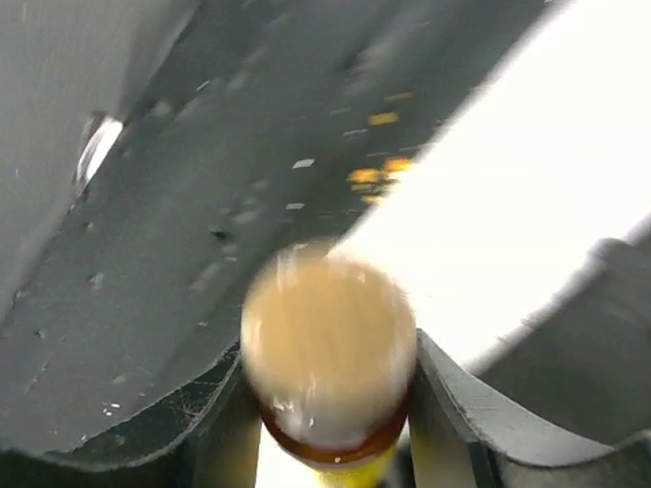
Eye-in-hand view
<question>depth of the spot at (450,233)
[cm]</question>
<answer>That's 19.7 centimetres.</answer>
<question>The small condiment bottle @ (326,342) and the spot at (208,438): which of them is farther from the lens?</question>
<answer>The small condiment bottle @ (326,342) lies farther out.</answer>
<question>Give me the range from the camera to the spot at (349,91). [cm]</question>
<answer>16.7 centimetres, roughly.</answer>
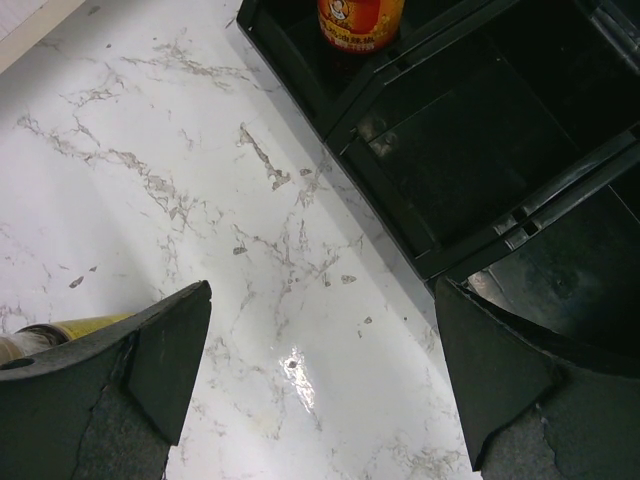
<question>depth of the spot at (287,210)
[cm]</question>
<answer>That's 30.4 centimetres.</answer>
<question>The tray @ (441,170) and the red-capped jar @ (359,21): which of them is farther from the lens?</question>
<answer>The tray lies farther out.</answer>
<question>Give me the range from the camera to the spot at (161,436). [cm]</question>
<answer>10.5 centimetres, roughly.</answer>
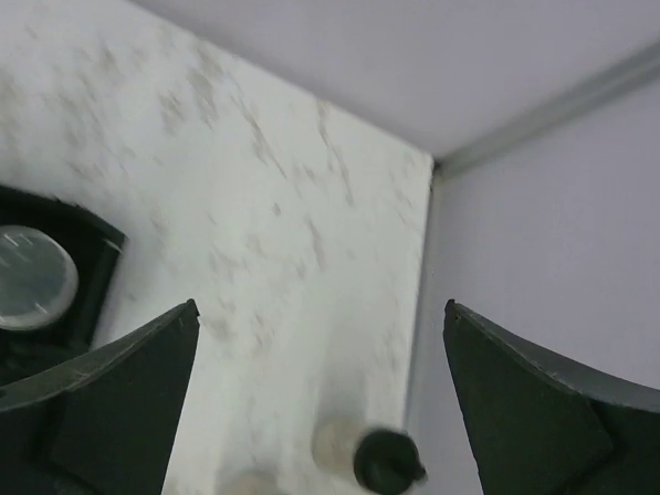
<question>depth of the black-capped bottle @ (388,463)
[cm]</question>
<answer>That's 39.5 centimetres.</answer>
<question>The spot at (268,354) and the silver cap @ (20,277): which of them is farther from the lens?</question>
<answer>The spot at (268,354) lies farther out.</answer>
<question>Give me the range from the camera to the spot at (586,357). [cm]</question>
<answer>42.2 centimetres, roughly.</answer>
